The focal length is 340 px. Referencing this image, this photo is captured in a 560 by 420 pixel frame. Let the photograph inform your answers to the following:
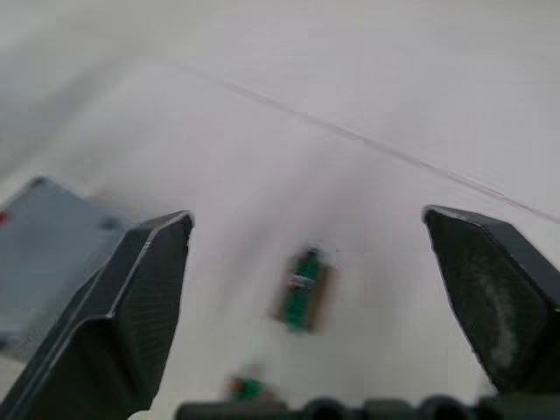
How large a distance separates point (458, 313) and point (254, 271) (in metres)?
0.149

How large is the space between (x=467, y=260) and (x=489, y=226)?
0.010 metres

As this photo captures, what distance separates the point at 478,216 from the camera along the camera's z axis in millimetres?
80

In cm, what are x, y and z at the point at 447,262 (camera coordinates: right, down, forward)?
(4.4, 1.4, 9.0)

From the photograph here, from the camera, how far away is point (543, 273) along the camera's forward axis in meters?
0.061

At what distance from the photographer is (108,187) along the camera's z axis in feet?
0.890

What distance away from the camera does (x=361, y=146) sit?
0.279 m

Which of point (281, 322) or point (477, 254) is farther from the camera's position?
point (281, 322)

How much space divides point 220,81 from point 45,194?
216 mm

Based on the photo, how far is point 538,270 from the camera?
62 millimetres

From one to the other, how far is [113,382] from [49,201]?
0.485ft

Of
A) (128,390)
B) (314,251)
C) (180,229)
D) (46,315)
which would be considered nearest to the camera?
(128,390)

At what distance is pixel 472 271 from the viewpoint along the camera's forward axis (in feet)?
0.253

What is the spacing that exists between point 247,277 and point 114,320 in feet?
0.529

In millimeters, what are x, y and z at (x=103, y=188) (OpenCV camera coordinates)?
(-139, -16, 272)

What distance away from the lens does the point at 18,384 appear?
54 millimetres

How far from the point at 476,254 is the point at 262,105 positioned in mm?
274

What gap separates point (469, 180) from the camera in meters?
0.250

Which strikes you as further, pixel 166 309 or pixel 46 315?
pixel 46 315

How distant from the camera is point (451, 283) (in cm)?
8.8

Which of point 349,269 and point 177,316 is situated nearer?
point 177,316

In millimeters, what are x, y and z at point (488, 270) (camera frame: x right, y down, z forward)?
(43, 13, 71)

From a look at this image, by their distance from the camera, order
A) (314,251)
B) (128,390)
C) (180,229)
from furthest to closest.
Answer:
(314,251), (180,229), (128,390)
